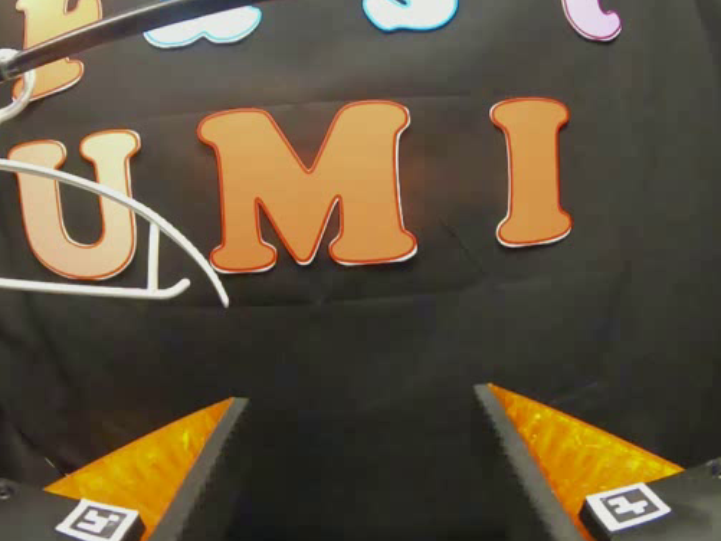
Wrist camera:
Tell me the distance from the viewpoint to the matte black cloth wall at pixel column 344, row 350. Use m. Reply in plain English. The camera sees the matte black cloth wall at pixel column 344, row 350 at a depth of 0.848 m.
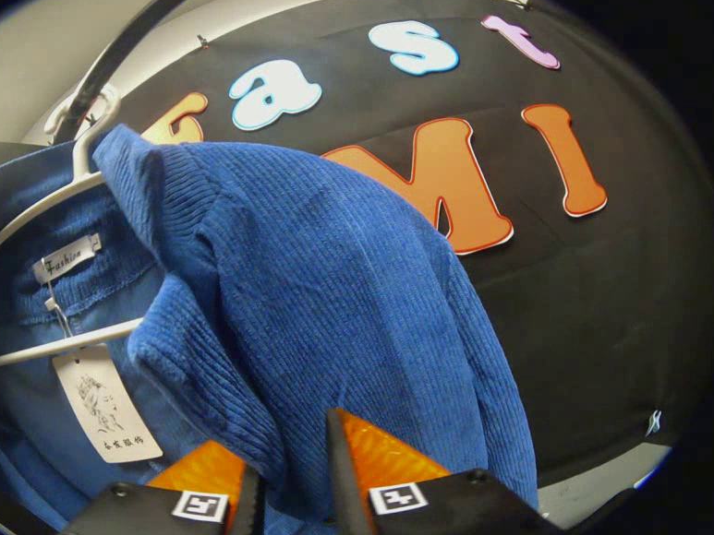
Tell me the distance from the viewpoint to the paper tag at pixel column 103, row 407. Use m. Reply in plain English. The camera sees the paper tag at pixel column 103, row 407 at a depth of 0.108 m.
